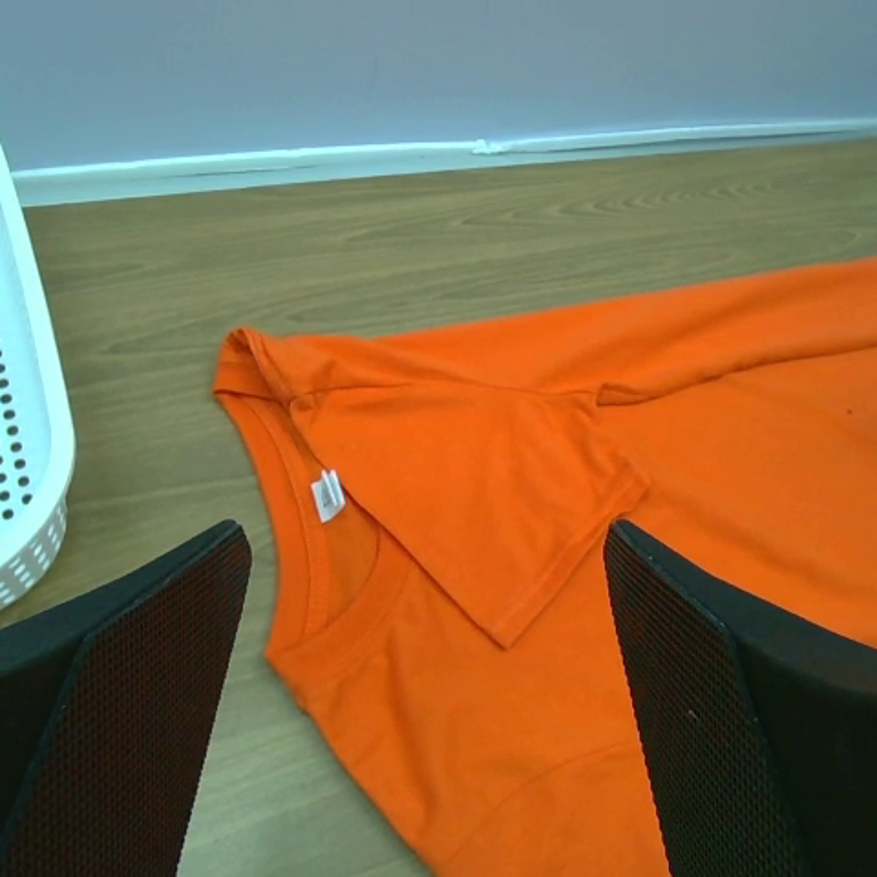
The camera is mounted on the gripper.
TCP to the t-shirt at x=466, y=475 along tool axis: 7 inches
